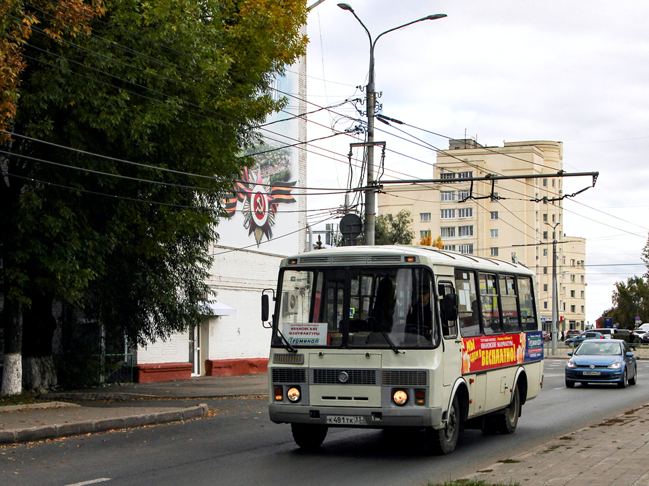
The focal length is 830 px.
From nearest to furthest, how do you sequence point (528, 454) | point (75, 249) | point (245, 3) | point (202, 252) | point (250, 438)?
point (528, 454) < point (250, 438) < point (75, 249) < point (245, 3) < point (202, 252)

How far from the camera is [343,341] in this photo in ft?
35.6

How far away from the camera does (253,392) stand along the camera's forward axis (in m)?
23.5

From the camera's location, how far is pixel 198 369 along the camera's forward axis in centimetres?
3188

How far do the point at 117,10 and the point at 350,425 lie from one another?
10.4 meters

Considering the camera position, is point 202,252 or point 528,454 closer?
point 528,454

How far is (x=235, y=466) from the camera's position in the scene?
1021 centimetres

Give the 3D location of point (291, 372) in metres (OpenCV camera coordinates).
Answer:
(-0.43, 1.71, 11.05)

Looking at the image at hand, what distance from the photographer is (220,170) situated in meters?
19.2

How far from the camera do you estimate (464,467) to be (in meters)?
10.1

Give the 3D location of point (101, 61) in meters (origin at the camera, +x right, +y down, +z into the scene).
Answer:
(-4.30, -3.51, 16.21)

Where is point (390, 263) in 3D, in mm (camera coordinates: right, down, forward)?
(875, 265, 10968)

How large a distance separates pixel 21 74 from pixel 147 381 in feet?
45.8

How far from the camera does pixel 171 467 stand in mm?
10129

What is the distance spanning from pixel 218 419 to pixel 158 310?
687 cm

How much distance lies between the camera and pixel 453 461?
10.7 m

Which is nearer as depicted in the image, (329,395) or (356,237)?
(329,395)

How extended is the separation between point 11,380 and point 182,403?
394 cm

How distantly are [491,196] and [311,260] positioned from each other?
1299 cm

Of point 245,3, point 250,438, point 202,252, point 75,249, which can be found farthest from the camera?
point 202,252

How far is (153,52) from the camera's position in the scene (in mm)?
16987

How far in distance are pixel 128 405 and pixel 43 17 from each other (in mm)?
8287

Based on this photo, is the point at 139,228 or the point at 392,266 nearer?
the point at 392,266
